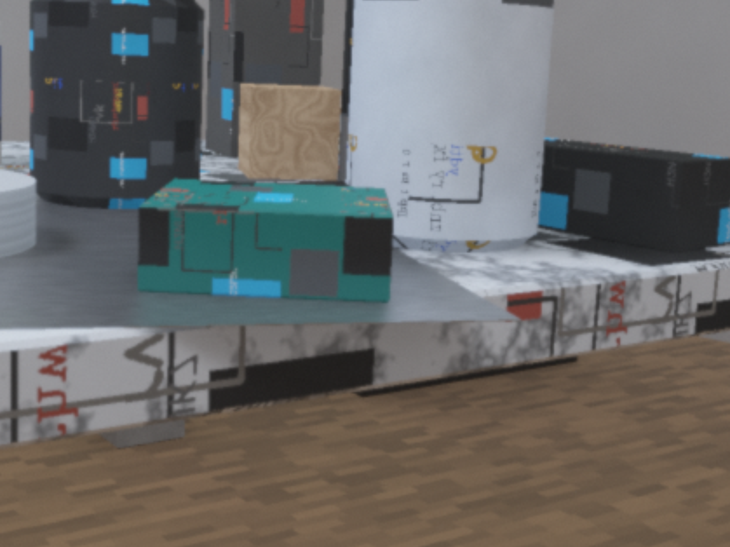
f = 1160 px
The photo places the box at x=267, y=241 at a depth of 36.8cm.
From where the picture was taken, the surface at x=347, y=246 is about 36.9cm away.
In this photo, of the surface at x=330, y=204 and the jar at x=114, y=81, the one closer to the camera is the surface at x=330, y=204.
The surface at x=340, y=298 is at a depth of 37.2cm.
